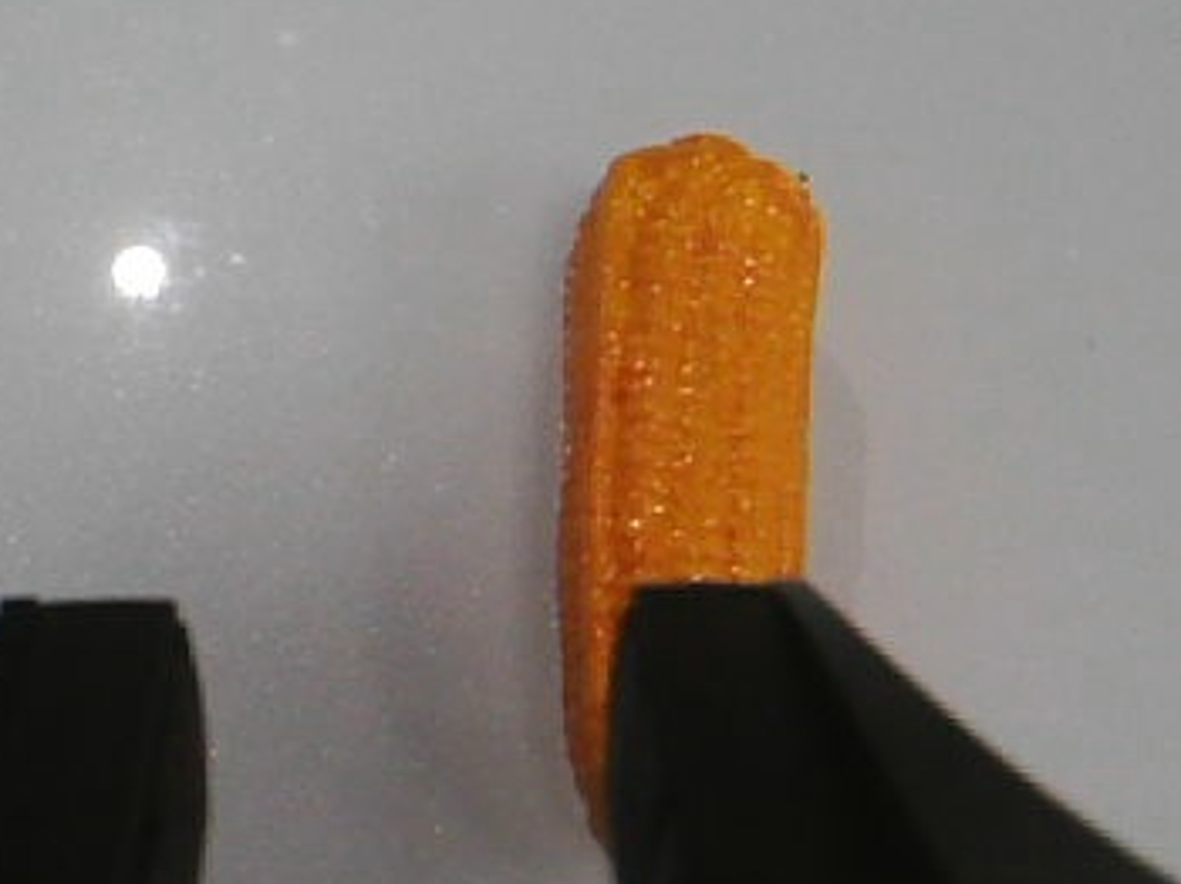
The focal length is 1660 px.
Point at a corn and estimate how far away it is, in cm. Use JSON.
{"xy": [700, 244], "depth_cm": 29.6}
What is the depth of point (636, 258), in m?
0.298
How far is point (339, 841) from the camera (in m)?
0.287
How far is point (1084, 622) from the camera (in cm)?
30.1
